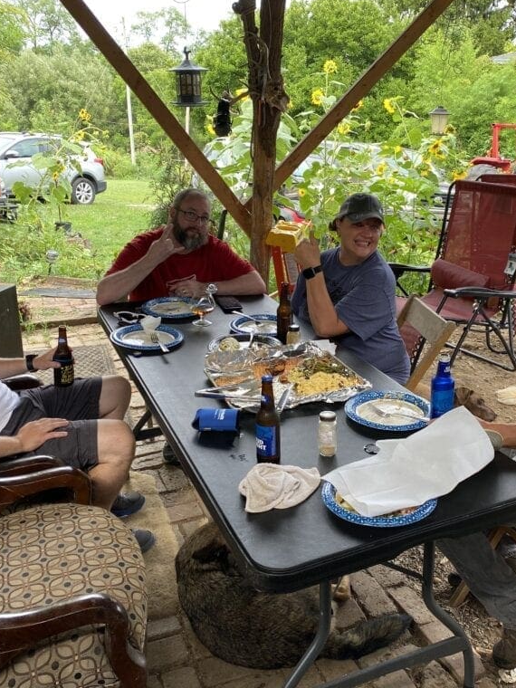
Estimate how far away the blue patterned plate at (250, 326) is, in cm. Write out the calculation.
Opposite edges: (230, 324), (277, 325)
Actual span ≈ 19.9 cm
Apparent span = √((277 − 230)² + (325 − 324)²) = 47 px
Focal length ≈ 610 px
Depth = focal length × actual span / apparent span = 610 × 19.9 / 47 = 258.3 cm
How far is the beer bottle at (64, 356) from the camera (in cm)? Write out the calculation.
Opposite edges: (62, 325), (64, 387)
Actual span ≈ 24.7 cm
Apparent span = √((64 − 62)² + (387 − 325)²) = 62 px
Depth = focal length × actual span / apparent span = 610 × 24.7 / 62 = 243.0 cm
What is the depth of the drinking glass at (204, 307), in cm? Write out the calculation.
Opposite edges: (205, 284), (202, 326)
Actual span ≈ 18.5 cm
Apparent span = √((205 − 202)² + (326 − 284)²) = 42 px
Depth = focal length × actual span / apparent span = 610 × 18.5 / 42 = 268.7 cm
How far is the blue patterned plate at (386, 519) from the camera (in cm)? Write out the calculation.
Opposite edges: (320, 491), (435, 509)
Actual span ≈ 25.2 cm
Apparent span = √((435 − 320)² + (509 − 491)²) = 116 px
Depth = focal length × actual span / apparent span = 610 × 25.2 / 116 = 132.5 cm
